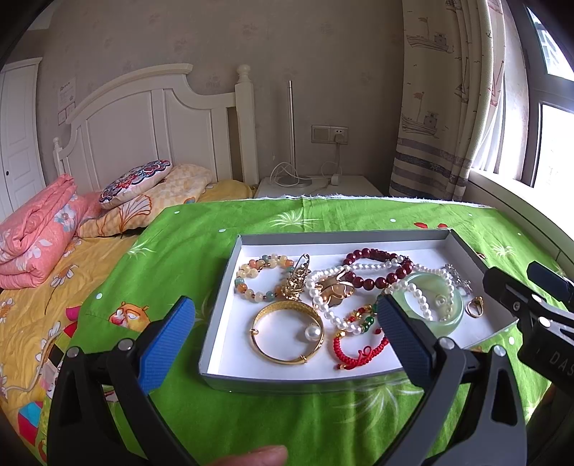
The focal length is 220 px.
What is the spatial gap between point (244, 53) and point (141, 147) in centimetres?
70.2

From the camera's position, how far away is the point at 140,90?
2.484ft

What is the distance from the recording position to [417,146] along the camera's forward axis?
2.186 ft

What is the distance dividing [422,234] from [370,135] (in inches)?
34.27

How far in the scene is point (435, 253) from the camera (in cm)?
25.0

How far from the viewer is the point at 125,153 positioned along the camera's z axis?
0.925 m

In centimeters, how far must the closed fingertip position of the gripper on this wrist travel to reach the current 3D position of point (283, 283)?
8.7

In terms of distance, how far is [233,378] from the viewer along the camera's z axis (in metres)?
0.111

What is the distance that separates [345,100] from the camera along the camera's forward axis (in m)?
0.858

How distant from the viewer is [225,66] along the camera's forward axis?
770 millimetres

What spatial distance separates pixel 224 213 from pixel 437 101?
80.5 cm

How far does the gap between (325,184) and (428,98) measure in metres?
0.572

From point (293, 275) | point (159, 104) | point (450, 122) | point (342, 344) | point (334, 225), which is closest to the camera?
point (342, 344)

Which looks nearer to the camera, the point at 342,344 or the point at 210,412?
the point at 210,412

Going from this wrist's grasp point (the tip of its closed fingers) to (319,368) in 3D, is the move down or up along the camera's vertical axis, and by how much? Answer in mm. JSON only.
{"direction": "down", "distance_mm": 63}

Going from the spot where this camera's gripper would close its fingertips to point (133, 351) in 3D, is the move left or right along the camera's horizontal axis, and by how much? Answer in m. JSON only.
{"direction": "left", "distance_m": 0.056}

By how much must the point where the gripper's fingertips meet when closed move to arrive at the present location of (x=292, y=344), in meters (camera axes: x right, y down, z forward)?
(0.006, 0.051, 0.030)

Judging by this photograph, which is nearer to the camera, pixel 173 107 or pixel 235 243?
pixel 235 243

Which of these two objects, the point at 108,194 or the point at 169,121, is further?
the point at 169,121

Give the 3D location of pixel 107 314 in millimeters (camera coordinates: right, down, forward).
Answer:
(-197, 87, 175)

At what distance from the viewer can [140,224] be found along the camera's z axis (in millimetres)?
646

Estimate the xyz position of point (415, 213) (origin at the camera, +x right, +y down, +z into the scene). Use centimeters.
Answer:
(24.3, -4.3, 36.0)

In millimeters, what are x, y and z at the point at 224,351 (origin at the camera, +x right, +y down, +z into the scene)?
(-48, 92, 154)

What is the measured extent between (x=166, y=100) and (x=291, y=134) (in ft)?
2.103

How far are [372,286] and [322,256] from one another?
77 mm

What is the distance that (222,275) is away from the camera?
0.238m

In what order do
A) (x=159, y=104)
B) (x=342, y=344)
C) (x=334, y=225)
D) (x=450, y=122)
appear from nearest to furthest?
(x=342, y=344) < (x=334, y=225) < (x=450, y=122) < (x=159, y=104)
